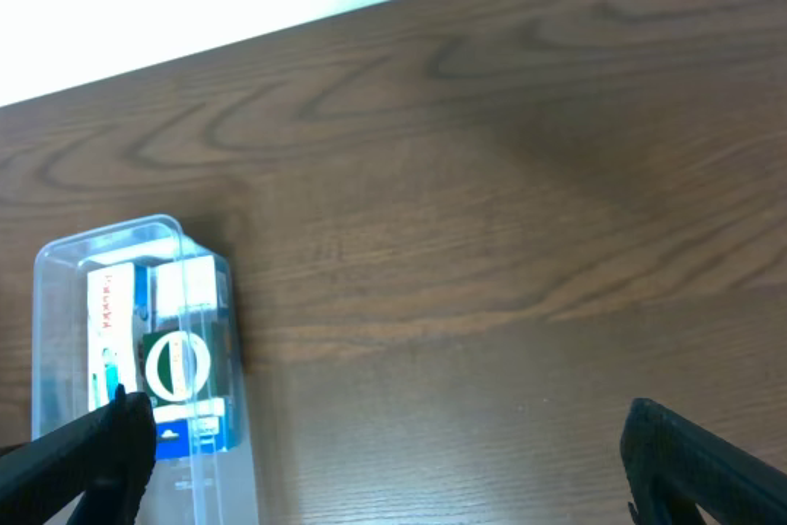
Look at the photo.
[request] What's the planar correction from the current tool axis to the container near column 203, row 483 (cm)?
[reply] Shift 15.2 centimetres left and 25.4 centimetres down.
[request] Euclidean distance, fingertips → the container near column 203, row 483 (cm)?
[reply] The fingertips are 35.8 centimetres from the container.
